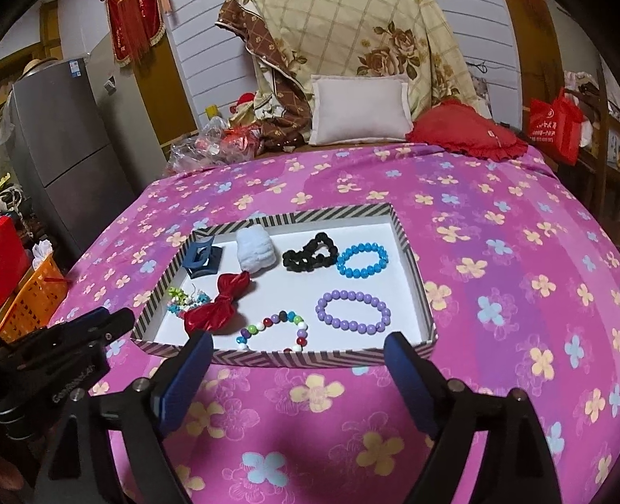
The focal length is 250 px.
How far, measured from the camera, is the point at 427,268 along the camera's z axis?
282 millimetres

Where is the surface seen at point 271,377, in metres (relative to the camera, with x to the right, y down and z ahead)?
(-0.036, 0.119, 0.211)

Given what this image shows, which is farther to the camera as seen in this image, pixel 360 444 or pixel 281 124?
pixel 281 124

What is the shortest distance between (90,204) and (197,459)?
4.803ft

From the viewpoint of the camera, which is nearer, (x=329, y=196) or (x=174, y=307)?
(x=174, y=307)

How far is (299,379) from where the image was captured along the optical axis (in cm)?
20.6

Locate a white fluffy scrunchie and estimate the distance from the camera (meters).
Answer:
[255,248], 0.310 meters

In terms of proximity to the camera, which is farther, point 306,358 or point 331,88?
point 331,88

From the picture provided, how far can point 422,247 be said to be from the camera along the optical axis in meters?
0.311

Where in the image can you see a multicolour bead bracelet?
[273,331]

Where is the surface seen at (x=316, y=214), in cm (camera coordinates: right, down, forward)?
(1.0, -5.6, 36.4)

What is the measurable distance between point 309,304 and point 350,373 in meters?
0.095

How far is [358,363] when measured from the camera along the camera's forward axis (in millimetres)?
197

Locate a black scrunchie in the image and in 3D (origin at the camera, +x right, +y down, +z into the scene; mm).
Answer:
[309,252], at (-1, 1, 333)

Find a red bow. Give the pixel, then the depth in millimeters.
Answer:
(218, 307), 263 millimeters

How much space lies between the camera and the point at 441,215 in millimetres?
360

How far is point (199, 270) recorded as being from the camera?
339mm

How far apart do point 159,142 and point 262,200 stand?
129.6 cm

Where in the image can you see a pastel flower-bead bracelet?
(183,299)

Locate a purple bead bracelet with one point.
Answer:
(353, 310)

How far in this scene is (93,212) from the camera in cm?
98.7

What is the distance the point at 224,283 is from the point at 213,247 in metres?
0.104

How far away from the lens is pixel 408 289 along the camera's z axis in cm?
26.0
